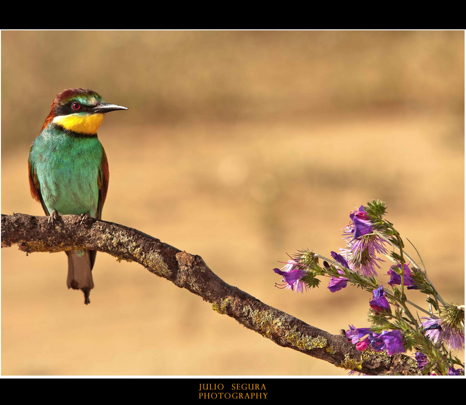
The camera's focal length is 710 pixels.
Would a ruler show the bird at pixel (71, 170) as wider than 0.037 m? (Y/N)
Y
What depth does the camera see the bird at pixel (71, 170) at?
0.813 m
